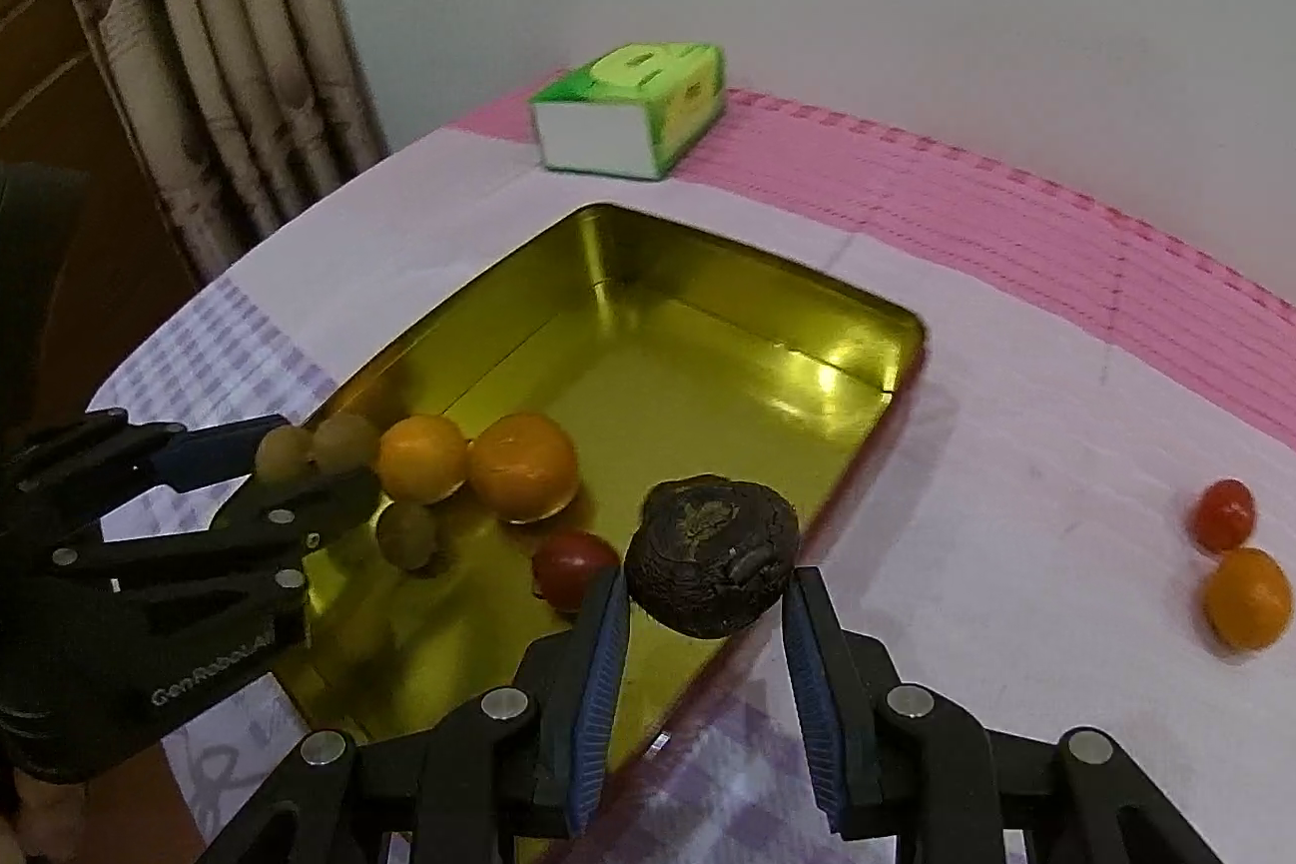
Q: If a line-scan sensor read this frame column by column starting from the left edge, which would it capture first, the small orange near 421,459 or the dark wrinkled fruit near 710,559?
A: the small orange
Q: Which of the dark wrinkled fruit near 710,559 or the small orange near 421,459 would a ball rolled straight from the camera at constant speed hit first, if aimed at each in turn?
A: the dark wrinkled fruit
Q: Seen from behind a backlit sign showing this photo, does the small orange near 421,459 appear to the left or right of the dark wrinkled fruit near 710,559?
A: right
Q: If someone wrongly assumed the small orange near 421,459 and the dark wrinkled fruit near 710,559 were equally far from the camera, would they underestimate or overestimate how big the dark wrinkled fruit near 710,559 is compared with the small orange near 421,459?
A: overestimate
